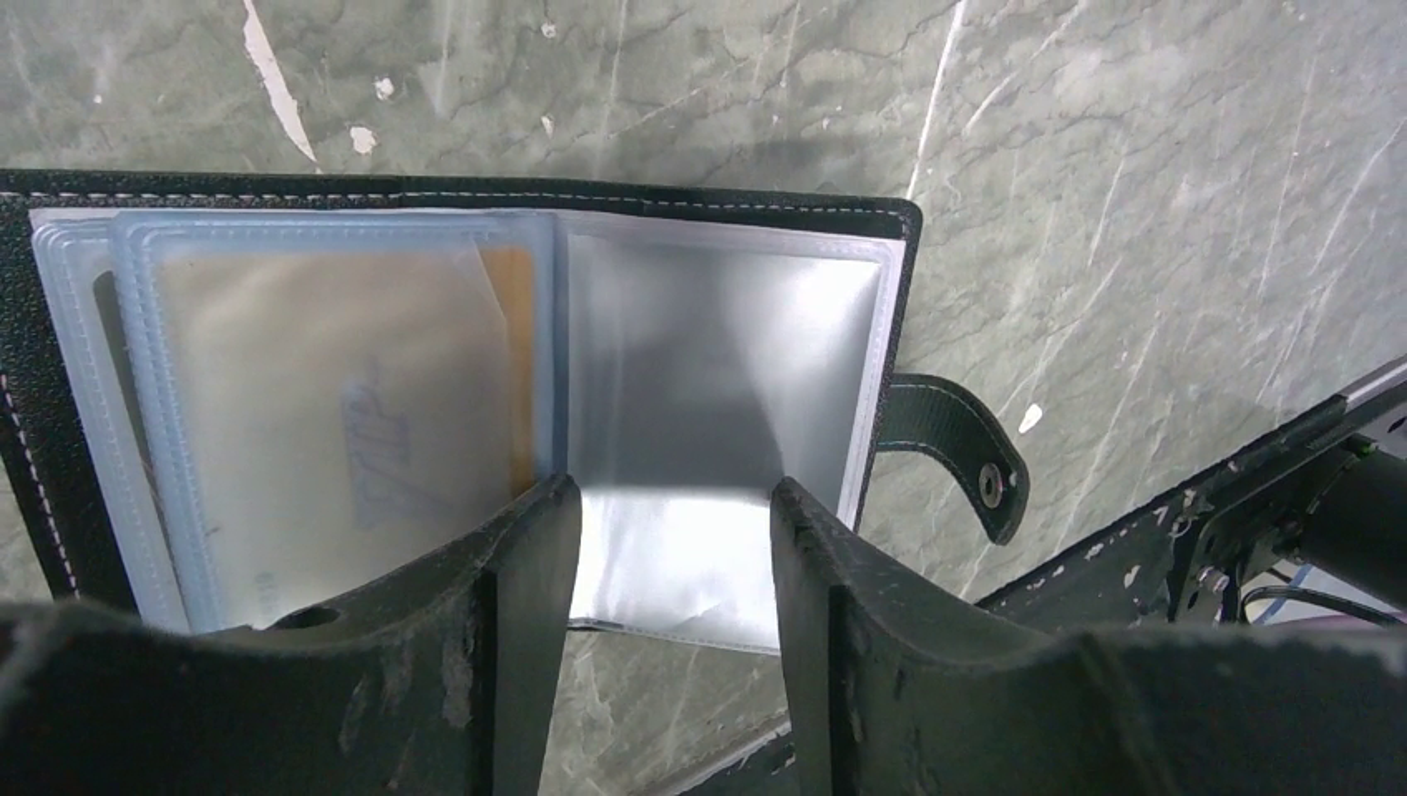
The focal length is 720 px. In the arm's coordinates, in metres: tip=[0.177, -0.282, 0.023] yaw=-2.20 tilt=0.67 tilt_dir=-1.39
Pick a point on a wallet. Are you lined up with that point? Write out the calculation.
Wallet: pixel (319, 355)
Spot straight below the gripper: (672, 486)
Offset right in the image ~ -0.059 m
Offset up in the image ~ 0.036 m
Image right, in the arm's axes = (cos(yaw), sin(yaw)) = (cos(-2.20), sin(-2.20)) = (-0.589, -0.808)
Image up, in the arm's axes = (-sin(yaw), cos(yaw)) = (0.808, -0.589)
Move = offset right * image right + offset up * image up = -0.059 * (-0.589, -0.808) + 0.036 * (0.808, -0.589) = (0.064, 0.026) m
New position = tip + move = (0.177, -0.282) + (0.064, 0.026) = (0.241, -0.256) m
Length of the move = sqrt(0.064**2 + 0.026**2) = 0.069 m
Lined up (within 0.02 m)? 0.069 >= 0.02, so no
